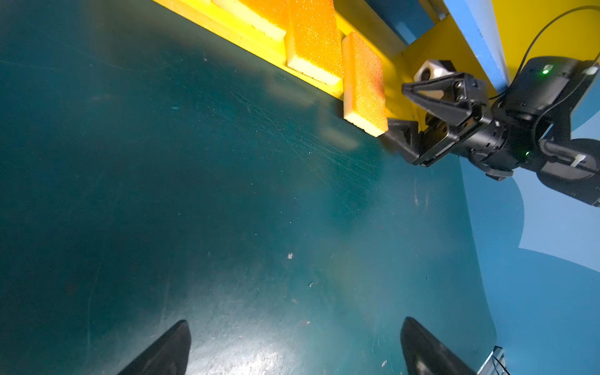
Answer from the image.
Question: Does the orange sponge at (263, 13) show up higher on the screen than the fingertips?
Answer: yes

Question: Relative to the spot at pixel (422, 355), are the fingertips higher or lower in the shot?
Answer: higher

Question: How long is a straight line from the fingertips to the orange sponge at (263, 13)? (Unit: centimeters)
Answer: 22.9

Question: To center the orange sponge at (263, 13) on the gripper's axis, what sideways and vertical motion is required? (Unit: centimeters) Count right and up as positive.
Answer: [-2.6, 14.5]

